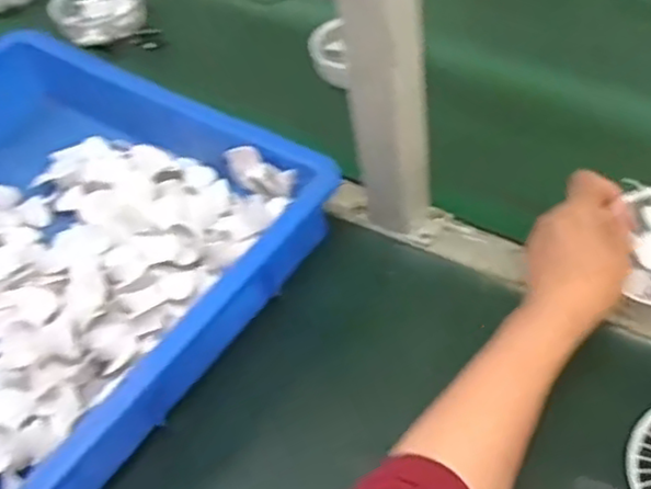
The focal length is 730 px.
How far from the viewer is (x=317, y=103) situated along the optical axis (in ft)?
2.209

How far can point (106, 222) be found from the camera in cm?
57.2

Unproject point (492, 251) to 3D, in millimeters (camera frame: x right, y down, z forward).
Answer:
(134, 6, 565)

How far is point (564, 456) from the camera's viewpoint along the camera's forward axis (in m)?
0.446

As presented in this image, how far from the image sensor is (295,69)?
715 millimetres

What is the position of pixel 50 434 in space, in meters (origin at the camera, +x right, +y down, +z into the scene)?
(-0.168, 0.119, 0.472)

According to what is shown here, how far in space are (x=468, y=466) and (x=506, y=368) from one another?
6.5 cm

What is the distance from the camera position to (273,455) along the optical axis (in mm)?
504

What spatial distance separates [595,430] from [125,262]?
0.342m

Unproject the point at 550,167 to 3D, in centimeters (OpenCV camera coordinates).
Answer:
(20.5, -6.9, 63.8)

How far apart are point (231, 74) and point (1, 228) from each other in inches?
10.14

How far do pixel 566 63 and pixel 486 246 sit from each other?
258 mm

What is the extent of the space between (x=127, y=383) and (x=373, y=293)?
19.2 centimetres

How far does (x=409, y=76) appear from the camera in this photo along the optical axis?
0.483 m

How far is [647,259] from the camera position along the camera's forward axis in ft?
1.632

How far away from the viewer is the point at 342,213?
1.977 feet

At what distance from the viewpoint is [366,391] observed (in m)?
0.532
